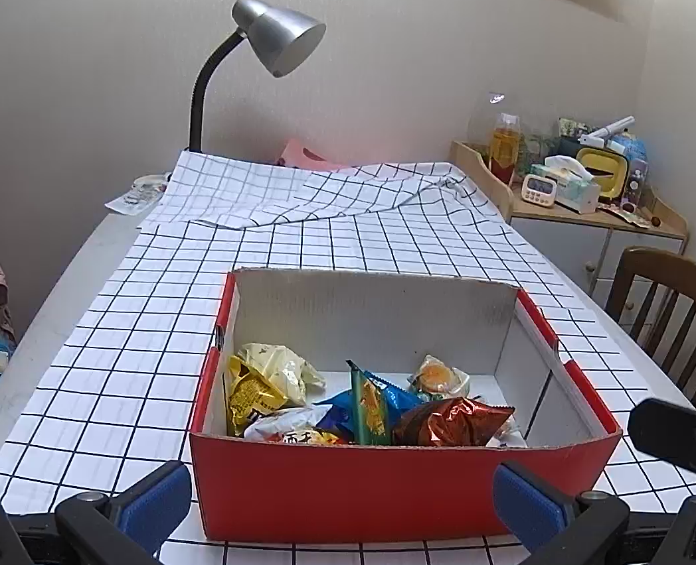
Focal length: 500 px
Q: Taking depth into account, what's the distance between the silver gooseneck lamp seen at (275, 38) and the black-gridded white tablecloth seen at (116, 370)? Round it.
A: That's roughly 64 centimeters.
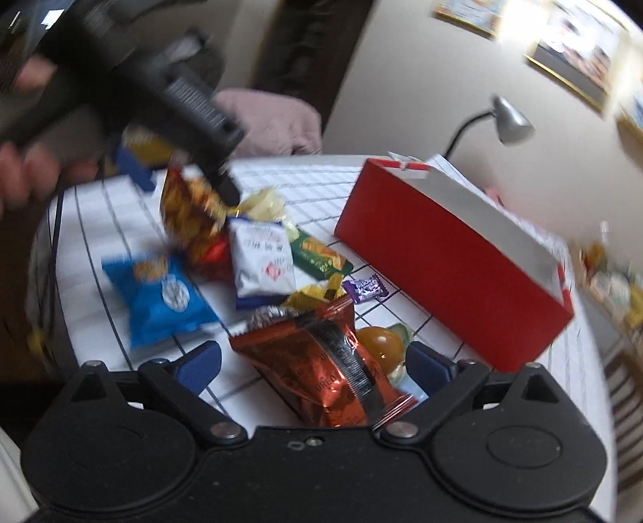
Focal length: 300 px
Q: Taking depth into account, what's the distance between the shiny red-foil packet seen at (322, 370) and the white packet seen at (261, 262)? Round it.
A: That's roughly 10 centimeters.
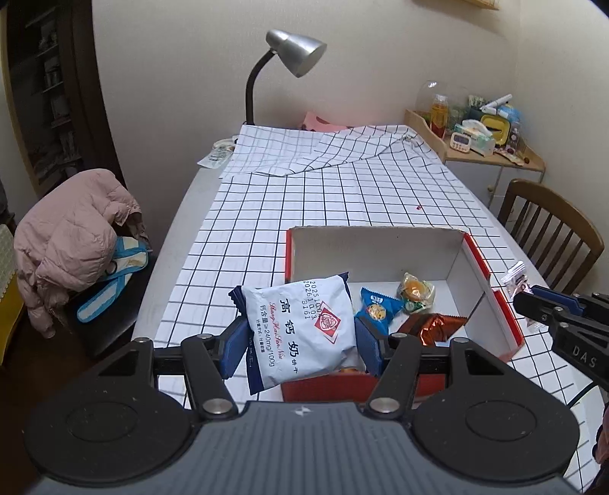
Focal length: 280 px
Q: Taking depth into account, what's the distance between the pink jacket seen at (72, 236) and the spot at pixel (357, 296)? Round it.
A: That's roughly 86 centimeters.
